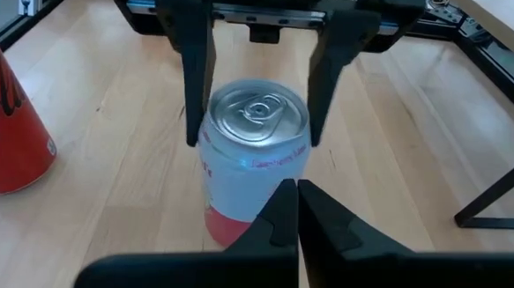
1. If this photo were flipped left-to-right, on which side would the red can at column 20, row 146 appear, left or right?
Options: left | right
right
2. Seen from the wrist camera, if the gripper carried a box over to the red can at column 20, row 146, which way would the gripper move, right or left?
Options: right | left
left
